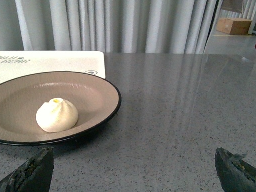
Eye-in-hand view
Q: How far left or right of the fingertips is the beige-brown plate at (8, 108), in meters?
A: left by 0.174 meters
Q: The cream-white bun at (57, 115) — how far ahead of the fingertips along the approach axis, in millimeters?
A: 143 millimeters
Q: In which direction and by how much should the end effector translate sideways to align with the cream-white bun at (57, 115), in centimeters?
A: left by 8.1 centimeters
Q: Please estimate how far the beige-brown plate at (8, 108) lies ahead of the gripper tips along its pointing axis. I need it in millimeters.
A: 195 millimeters
